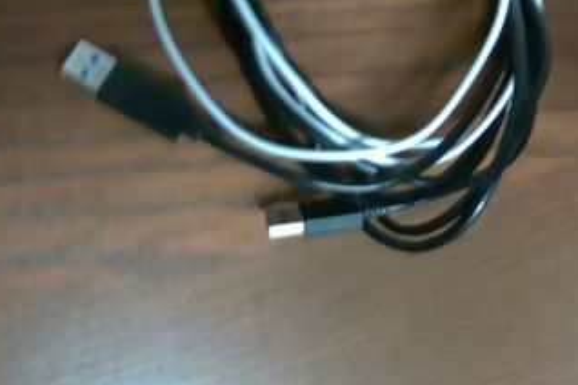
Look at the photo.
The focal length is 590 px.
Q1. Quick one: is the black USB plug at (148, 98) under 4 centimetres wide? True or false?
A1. True.

